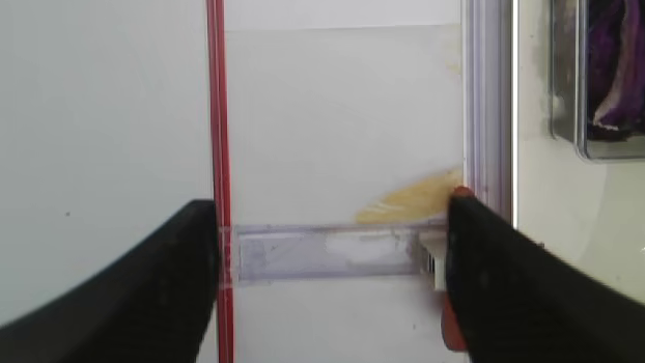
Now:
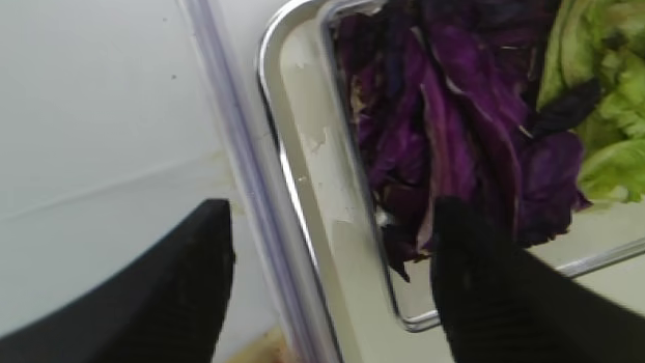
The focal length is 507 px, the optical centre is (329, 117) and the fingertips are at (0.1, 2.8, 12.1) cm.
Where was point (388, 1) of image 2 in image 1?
out of view
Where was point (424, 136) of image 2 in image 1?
[616, 39]
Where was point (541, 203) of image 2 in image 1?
out of view
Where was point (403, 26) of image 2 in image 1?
out of view
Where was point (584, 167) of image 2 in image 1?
out of view
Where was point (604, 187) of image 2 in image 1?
out of view
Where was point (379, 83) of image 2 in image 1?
out of view
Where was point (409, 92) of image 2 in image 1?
out of view
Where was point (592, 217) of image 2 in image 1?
out of view
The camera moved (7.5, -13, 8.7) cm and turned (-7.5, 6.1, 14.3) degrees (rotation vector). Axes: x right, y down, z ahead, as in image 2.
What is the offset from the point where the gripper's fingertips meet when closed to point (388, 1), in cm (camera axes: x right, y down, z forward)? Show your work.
Match in image 1: out of view, so can't triangulate
Estimated depth ≈ 19.6 cm
Right of the camera = (x - centre x) * depth / focal length = (388 - 329) * 19.6 / 507 = 2.3 cm
Down from the camera = (y - centre y) * depth / focal length = (1 - 117) * 19.6 / 507 = -4.5 cm
Offset = (right, down, depth) - fingertips = (2.3, -4.5, 19.6) - (0.1, 2.8, 12.1) = (2.2, -7.3, 7.5) cm
Between the fingers? no
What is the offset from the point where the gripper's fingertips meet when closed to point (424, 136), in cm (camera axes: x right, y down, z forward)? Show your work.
Match in image 1: (616, 39)
Lens distortion: small
Without the rotation = (616, 39) rotated by (7.5, -6.1, -14.3) degrees = (523, -86)
Disparity in y = -86 - 136 = -222 px
Pixels from centre = -86 - 117 = -203 px
Depth = (focal length * move down - pixels from centre * move ahead) / disparity = (507 * (-13) - (-203) * 8.7) / (-222) = (-6591 - (-1766.1)) / (-222) = -4824.9 / (-222) = 21.7 cm
Right of the camera = (x - centre x) * depth / focal length = (424 - 329) * 21.7 / 507 = 4.1 cm
Down from the camera = (y - centre y) * depth / focal length = (136 - 117) * 21.7 / 507 = 0.8 cm
Offset = (right, down, depth) - fingertips = (4.1, 0.8, 21.7) - (0.1, 2.8, 12.1) = (4.0, -2.0, 9.6) cm
Between the fingers? no
